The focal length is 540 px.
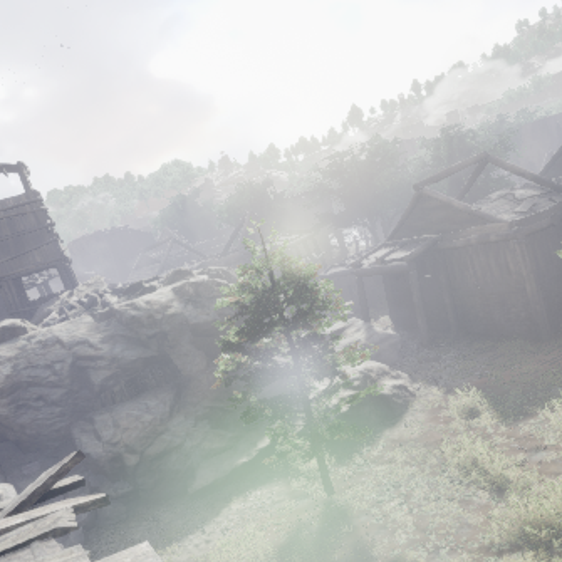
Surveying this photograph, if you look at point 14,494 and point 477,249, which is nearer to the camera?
point 14,494

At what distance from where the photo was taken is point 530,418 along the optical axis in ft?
55.8

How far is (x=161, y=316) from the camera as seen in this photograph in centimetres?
2105

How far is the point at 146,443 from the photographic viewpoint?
18412 mm

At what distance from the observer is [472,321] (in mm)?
26648

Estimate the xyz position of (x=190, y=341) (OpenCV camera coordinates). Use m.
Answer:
(-3.61, 2.48, 21.54)

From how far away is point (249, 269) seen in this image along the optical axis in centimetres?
1520

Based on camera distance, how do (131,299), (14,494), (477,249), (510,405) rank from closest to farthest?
(14,494) → (510,405) → (131,299) → (477,249)

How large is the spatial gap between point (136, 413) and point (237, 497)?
15.9ft

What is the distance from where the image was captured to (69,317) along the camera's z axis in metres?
23.5

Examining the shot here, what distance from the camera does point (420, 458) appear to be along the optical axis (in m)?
16.2

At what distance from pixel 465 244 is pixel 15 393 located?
803 inches

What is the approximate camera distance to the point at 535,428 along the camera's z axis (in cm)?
1632

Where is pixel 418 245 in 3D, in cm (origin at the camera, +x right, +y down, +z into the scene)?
(693, -170, 2686)

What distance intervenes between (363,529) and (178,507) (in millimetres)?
6697

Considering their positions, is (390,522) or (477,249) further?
(477,249)

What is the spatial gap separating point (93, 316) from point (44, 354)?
2445 millimetres

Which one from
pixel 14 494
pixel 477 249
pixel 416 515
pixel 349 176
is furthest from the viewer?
pixel 349 176

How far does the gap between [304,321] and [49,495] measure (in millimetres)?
7705

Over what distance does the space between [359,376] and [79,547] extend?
15401 mm

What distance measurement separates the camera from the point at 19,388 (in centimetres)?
2030

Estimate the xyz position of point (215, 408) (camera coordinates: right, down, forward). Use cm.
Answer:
(-248, 490, 2033)

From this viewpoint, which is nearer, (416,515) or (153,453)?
(416,515)
